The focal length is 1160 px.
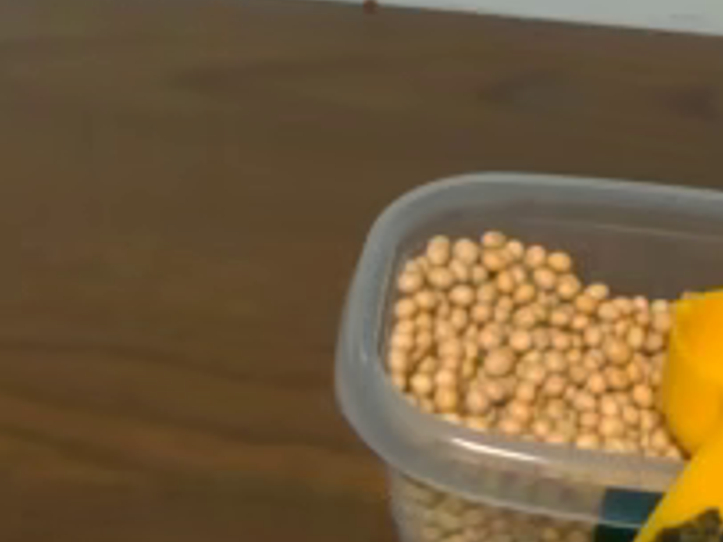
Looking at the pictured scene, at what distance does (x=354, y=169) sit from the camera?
47.2 centimetres

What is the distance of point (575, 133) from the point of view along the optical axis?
50.5cm

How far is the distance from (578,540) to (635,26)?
0.399 metres

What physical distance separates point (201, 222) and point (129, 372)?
0.286 ft

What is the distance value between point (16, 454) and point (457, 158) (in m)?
0.222

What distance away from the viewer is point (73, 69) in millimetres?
537

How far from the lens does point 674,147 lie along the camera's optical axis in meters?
0.499

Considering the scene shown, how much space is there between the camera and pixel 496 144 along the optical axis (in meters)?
0.493

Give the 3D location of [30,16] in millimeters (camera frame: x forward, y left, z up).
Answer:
(582, 163, 127)

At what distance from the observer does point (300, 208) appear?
448mm

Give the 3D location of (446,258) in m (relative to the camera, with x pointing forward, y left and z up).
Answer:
(0.312, -0.024, 0.004)

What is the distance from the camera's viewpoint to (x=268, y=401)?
359 mm

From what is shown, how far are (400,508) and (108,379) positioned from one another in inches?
4.83

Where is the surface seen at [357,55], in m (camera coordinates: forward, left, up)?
(0.560, 0.001, 0.105)

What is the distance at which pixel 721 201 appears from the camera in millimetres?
322

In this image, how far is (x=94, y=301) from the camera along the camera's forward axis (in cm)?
39.9
